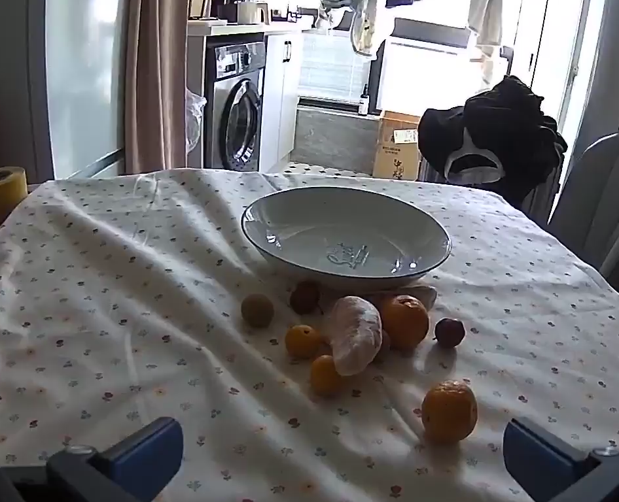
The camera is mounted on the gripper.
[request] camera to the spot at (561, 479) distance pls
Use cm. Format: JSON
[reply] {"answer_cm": 9.0}
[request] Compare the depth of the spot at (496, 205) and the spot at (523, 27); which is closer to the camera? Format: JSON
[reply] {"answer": "spot at (496, 205)"}
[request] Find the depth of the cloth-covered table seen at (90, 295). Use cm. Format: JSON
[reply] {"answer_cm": 39.8}
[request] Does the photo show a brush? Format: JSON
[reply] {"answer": false}
